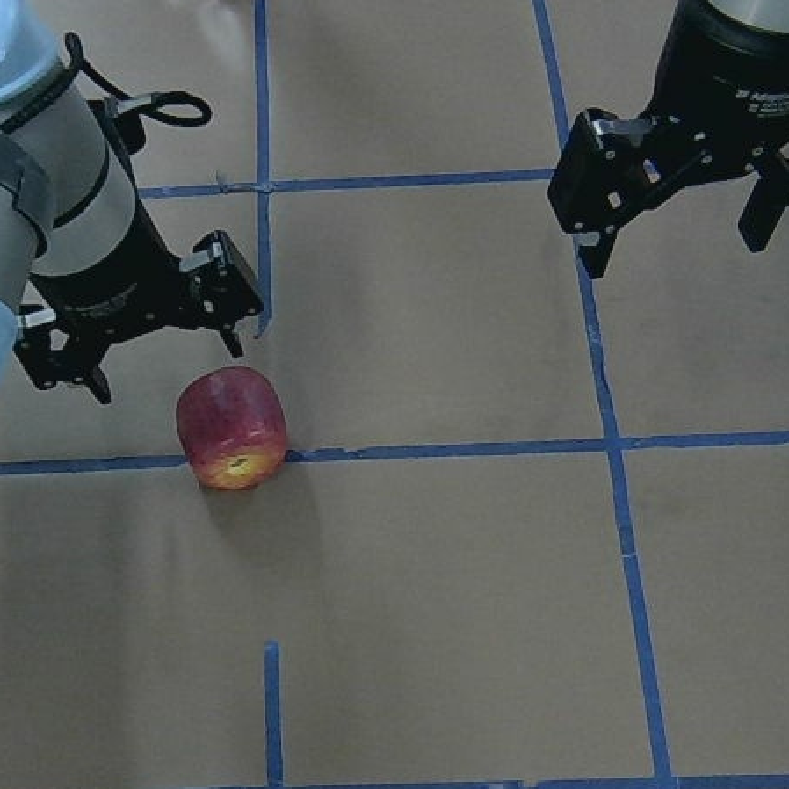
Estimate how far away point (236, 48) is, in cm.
104.2
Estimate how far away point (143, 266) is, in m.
0.660
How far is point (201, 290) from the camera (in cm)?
73.5
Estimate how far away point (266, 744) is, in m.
0.799
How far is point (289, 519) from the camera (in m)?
0.865
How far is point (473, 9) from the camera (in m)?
1.044
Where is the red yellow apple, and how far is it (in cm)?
(231, 420), 82.7 cm
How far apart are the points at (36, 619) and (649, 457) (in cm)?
44.7
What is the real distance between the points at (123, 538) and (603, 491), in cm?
34.1
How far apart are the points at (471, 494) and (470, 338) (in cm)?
12.6
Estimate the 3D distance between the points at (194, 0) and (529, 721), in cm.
67.6
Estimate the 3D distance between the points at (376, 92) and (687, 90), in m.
0.489
